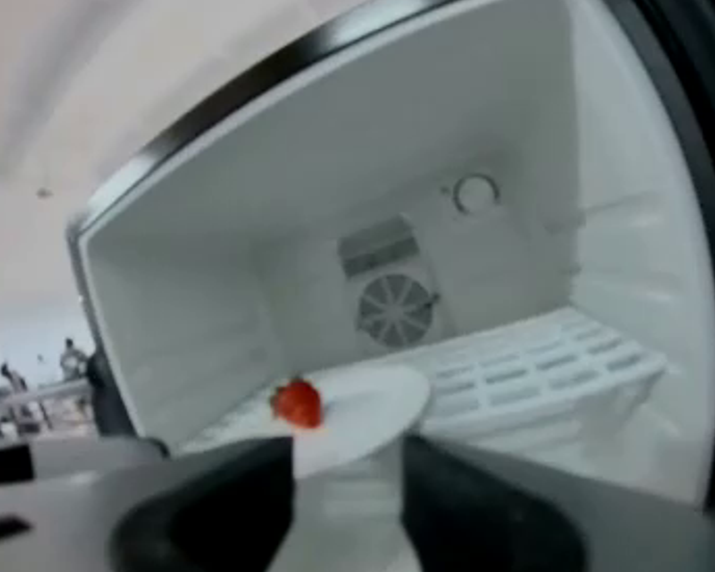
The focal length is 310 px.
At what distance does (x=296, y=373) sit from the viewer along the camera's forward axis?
39.2 centimetres

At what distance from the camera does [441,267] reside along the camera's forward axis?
325 mm

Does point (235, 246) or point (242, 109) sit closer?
point (242, 109)

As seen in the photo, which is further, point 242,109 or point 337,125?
point 337,125

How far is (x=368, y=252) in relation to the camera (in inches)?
13.56

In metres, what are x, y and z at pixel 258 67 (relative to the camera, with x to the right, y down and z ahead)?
(-0.049, -0.112, 0.137)

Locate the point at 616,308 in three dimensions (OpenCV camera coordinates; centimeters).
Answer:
(17.7, 1.5, 18.1)

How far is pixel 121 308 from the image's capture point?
0.714ft

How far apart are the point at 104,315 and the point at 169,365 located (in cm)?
7.1

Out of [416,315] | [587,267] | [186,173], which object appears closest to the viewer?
[186,173]

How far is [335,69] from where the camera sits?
0.427 feet

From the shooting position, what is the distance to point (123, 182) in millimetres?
172

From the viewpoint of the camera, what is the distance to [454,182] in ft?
1.014

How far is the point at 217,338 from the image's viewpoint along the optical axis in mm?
309

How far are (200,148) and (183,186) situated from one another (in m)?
0.042

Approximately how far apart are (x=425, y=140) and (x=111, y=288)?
0.281m

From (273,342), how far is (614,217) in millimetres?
367
